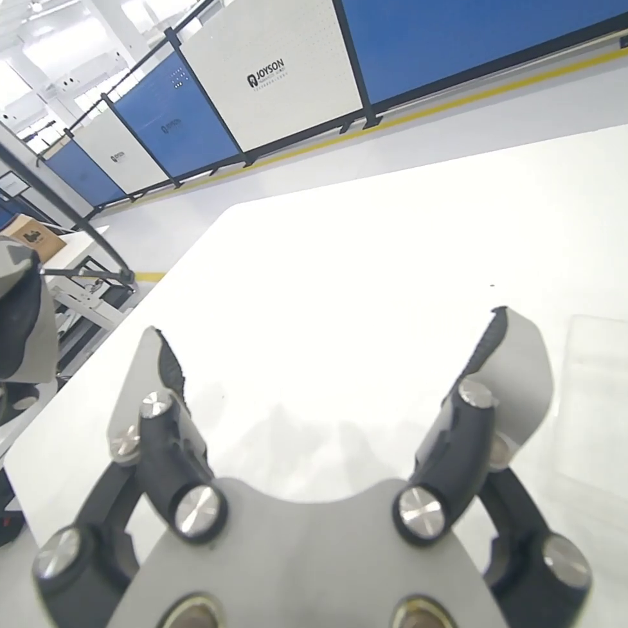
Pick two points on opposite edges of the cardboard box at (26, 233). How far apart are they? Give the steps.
True span: about 23.3 cm
Endpoints: (9, 222), (56, 252)
Span in the image = sqrt((56 - 9)^2 + (252 - 222)^2) = 56 px
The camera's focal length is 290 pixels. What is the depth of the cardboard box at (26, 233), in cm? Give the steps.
Depth = focal length * true span / span in the image = 290 * 23.3 / 56 = 120.7 cm
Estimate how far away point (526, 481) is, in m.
0.164
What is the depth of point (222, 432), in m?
0.275
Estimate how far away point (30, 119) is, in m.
3.831
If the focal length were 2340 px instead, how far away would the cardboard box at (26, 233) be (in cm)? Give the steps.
Depth = focal length * true span / span in the image = 2340 * 23.3 / 56 = 973.6 cm
